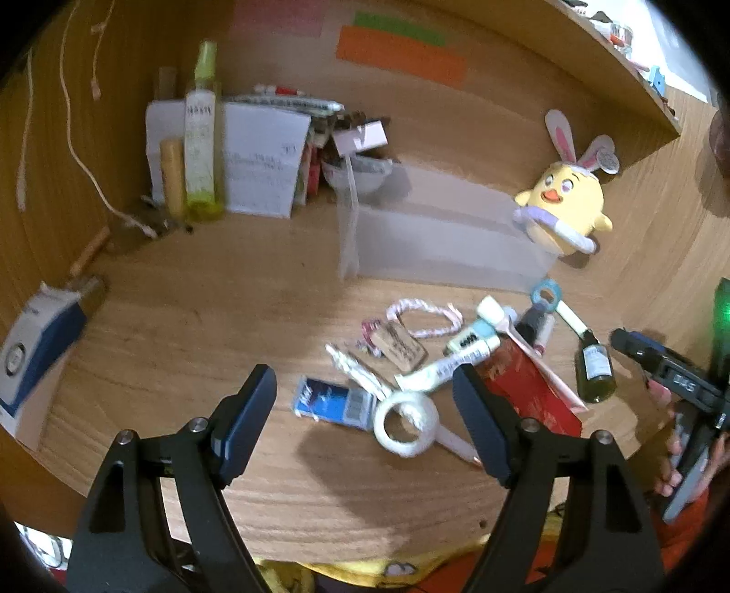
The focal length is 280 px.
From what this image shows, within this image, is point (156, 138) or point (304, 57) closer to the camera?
point (156, 138)

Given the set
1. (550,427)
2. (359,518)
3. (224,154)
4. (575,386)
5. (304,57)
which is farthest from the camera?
(304,57)

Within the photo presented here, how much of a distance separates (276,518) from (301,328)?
5.63 inches

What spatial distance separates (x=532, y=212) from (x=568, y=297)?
156 mm

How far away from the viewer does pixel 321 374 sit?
7.49 inches

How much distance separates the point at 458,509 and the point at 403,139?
1.600 feet

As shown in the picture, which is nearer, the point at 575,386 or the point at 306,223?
the point at 575,386

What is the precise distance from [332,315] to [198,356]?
114 mm

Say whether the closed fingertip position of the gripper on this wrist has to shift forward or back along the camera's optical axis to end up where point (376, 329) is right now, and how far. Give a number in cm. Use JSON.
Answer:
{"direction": "forward", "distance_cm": 7.6}

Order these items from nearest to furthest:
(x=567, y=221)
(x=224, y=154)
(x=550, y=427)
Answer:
(x=550, y=427) < (x=224, y=154) < (x=567, y=221)

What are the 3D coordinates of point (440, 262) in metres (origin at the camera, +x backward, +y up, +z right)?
(-0.271, 0.032, 0.076)

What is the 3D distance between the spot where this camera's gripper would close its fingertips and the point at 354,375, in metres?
0.061

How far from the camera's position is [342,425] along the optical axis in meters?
0.165

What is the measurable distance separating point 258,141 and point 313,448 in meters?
0.305

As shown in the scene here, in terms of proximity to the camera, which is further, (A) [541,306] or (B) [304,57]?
(B) [304,57]

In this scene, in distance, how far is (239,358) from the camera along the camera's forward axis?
0.602 feet

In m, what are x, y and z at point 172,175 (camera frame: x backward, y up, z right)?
(-0.247, 0.137, -0.223)

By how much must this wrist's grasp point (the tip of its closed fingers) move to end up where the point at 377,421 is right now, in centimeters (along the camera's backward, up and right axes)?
(-1.7, -3.7, 0.8)

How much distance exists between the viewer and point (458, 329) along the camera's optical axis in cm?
24.3

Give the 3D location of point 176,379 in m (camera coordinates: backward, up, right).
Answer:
(-0.157, -0.059, -0.131)

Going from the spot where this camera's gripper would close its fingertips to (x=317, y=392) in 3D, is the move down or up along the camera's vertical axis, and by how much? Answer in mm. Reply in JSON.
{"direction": "down", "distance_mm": 28}

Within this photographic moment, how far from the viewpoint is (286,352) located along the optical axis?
0.197 m

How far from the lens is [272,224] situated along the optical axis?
1.043 feet

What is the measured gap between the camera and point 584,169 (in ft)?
1.157

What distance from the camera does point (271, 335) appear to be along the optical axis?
0.674 feet

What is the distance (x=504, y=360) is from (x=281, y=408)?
0.550 feet

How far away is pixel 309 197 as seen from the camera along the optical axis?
38.7 centimetres
